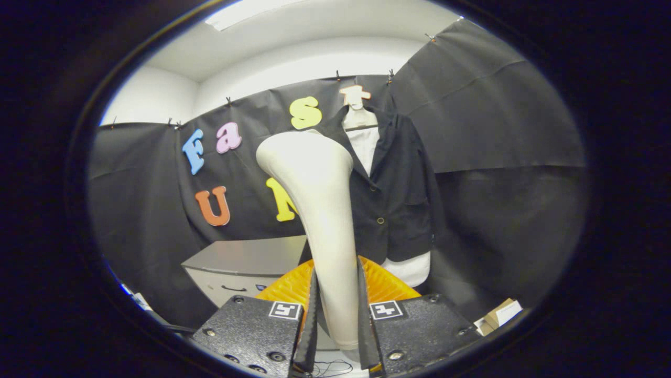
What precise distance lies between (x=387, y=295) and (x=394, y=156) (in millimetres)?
502

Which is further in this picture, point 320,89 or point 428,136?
point 320,89

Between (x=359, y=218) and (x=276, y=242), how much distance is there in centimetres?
34.6

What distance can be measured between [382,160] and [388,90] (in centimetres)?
77.3

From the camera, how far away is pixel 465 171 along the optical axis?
0.549 meters

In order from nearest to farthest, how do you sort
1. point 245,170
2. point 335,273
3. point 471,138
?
point 335,273
point 471,138
point 245,170

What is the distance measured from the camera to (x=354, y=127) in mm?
535

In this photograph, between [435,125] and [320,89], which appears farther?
[320,89]

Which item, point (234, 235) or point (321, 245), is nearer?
point (321, 245)

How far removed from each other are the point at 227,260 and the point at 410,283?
665 millimetres

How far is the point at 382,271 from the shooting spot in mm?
106

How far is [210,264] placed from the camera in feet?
1.286

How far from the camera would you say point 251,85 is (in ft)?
2.572

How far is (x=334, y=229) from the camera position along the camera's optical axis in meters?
0.120

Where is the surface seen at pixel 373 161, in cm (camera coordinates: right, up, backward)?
(10.4, 10.5, -51.4)

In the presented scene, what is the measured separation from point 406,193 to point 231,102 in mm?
1142

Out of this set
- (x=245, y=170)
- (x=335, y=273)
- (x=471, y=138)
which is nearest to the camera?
(x=335, y=273)

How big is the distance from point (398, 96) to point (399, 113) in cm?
12.3

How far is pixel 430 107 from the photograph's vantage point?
0.612 m

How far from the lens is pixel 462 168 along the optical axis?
55.4cm

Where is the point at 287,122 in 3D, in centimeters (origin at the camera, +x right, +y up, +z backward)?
(-29.7, 43.9, -83.6)

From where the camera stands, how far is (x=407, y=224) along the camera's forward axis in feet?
1.700

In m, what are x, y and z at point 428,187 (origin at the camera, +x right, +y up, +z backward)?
(0.301, 0.015, -0.522)
